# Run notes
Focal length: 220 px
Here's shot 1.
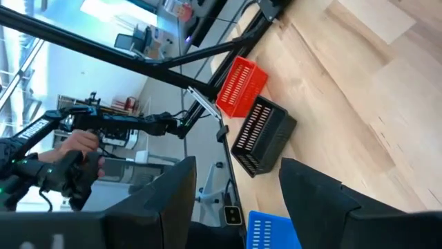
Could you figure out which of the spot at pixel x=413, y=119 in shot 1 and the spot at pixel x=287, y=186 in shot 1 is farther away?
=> the spot at pixel x=413, y=119 in shot 1
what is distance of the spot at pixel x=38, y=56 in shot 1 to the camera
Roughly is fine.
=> ~4.43 m
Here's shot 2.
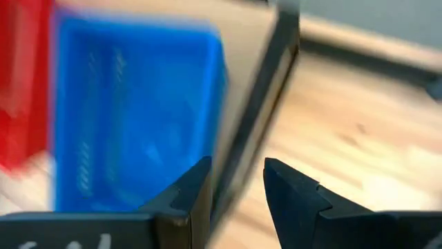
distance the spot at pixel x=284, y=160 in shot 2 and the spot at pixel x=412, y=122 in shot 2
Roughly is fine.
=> ~0.16 m
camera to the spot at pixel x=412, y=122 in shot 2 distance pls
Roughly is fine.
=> ~0.27 m
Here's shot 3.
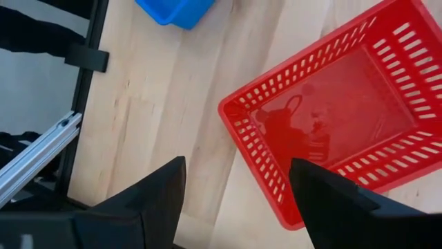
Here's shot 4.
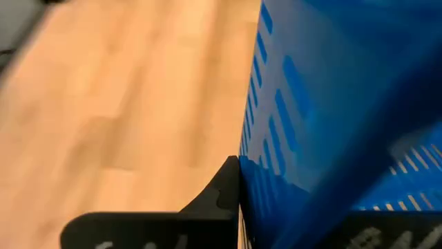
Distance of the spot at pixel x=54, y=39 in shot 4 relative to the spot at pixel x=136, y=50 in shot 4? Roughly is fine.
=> ~0.15 m
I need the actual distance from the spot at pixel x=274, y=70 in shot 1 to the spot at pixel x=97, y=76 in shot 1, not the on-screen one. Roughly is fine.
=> ~5.32 m
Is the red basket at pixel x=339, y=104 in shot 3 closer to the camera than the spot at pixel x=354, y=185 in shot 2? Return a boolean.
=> true
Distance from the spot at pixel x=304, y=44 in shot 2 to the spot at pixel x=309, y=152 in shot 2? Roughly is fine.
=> ~0.14 m
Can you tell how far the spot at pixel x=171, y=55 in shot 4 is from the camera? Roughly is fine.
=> ~0.42 m
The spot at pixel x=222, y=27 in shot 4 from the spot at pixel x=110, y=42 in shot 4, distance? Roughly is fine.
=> ~0.22 m
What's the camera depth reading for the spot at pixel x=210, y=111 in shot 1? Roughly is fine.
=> ~0.76 m
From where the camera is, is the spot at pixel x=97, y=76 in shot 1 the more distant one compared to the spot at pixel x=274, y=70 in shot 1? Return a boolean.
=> true
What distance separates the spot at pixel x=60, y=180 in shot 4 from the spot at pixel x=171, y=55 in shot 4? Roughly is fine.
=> ~0.27 m
